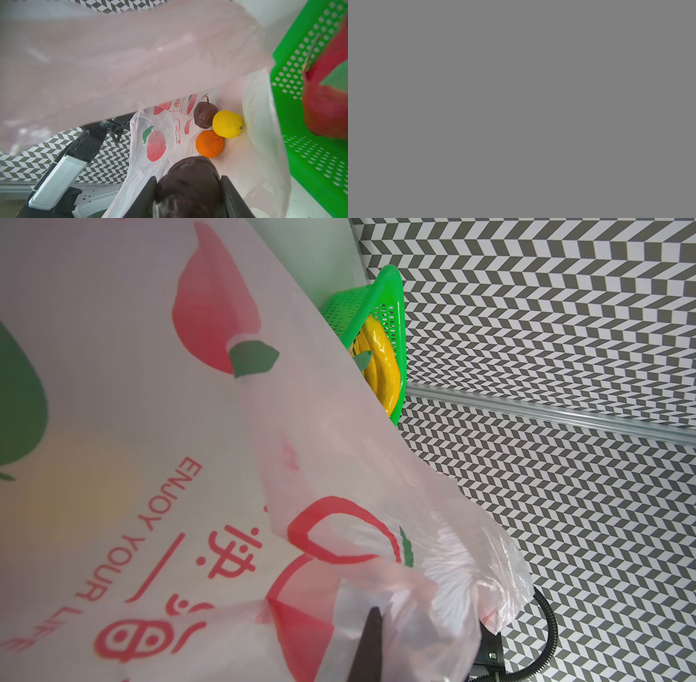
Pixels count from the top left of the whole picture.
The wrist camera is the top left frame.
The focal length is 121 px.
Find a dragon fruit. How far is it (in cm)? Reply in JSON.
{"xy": [323, 105], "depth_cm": 12.7}
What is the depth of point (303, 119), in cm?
17.5
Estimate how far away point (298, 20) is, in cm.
15.3
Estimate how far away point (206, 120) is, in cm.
34.1
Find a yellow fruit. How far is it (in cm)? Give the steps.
Pixel: (228, 123)
Edges: (223, 136), (232, 112)
Size in the image = sqrt((232 - 223)^2 + (136 - 112)^2) = 26 px
Physical size: about 5.9 cm
Distance from the camera = focal length * physical size / size in the image = 121 * 5.9 / 26 = 27.5 cm
